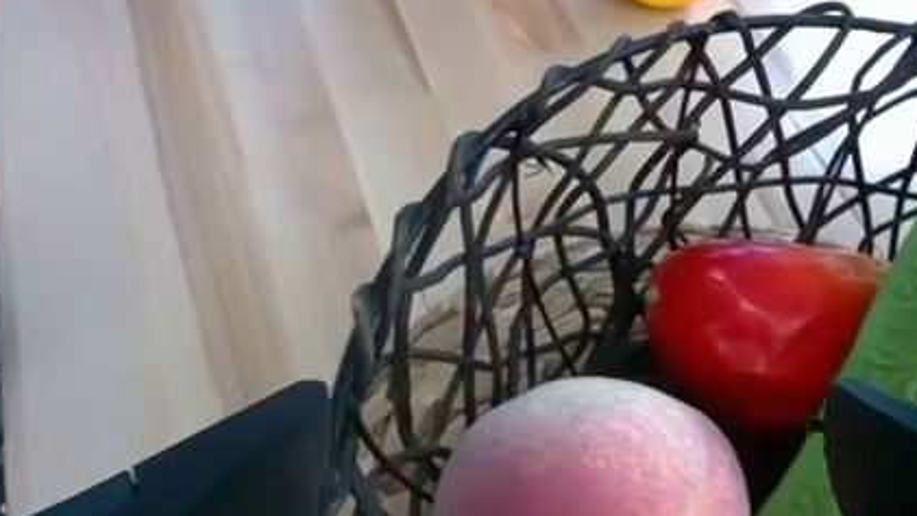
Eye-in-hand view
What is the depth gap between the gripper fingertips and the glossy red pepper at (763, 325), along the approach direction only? approximately 10.4 centimetres
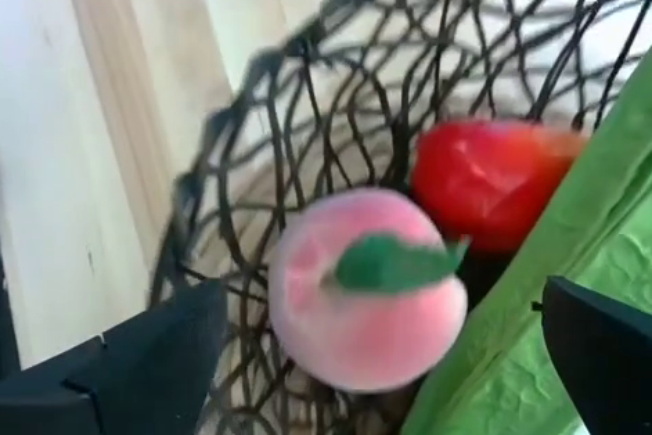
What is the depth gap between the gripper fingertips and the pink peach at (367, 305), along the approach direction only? approximately 3.8 centimetres
